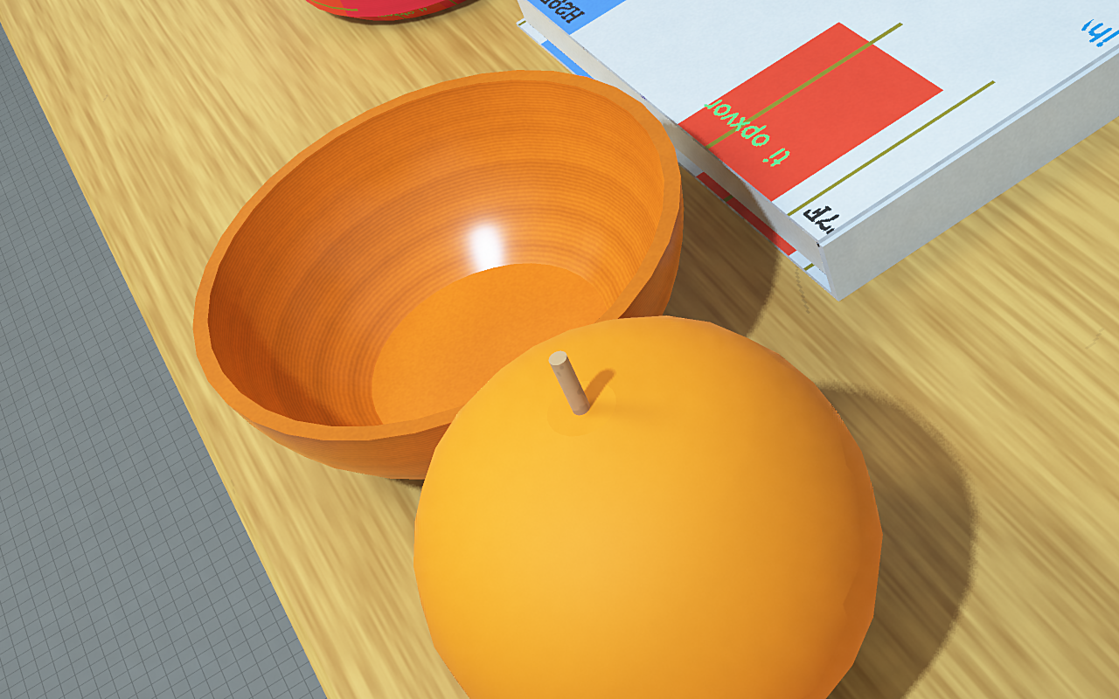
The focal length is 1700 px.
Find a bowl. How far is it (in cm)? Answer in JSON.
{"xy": [434, 259], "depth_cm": 34.8}
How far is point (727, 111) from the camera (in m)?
0.338
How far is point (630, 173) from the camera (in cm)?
32.4
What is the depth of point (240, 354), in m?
0.318
